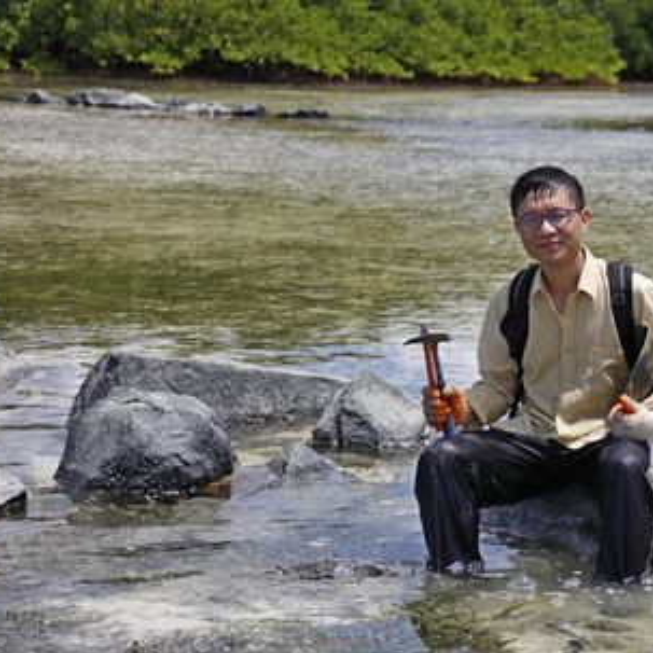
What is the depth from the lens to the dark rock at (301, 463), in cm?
728.5
